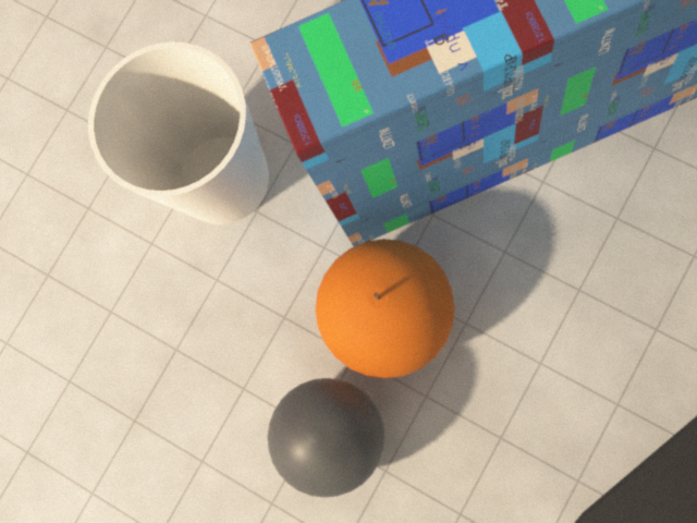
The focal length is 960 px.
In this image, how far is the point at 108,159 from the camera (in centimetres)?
52.0

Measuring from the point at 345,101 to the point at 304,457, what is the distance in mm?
201

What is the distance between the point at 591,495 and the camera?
1.810 ft

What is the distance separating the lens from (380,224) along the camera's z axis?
1.886 feet

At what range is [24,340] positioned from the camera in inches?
24.35

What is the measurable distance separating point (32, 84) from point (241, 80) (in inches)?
5.70

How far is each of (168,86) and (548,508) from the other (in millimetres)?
328

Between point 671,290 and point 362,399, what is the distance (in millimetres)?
197

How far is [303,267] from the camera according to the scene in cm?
60.3

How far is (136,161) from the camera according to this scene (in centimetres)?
56.1

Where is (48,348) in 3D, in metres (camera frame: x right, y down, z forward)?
(-0.191, 0.055, 0.615)

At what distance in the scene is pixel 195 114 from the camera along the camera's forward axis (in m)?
0.592

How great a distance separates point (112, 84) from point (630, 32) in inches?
10.69

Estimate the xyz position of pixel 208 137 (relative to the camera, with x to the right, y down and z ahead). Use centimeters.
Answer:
(-9.0, -8.0, 62.2)

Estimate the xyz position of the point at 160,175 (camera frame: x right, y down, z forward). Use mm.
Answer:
(-115, -52, 591)

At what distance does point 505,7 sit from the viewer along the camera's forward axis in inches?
16.37

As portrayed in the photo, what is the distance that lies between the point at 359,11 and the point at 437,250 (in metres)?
0.204

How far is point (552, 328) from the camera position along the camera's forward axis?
1.883 ft
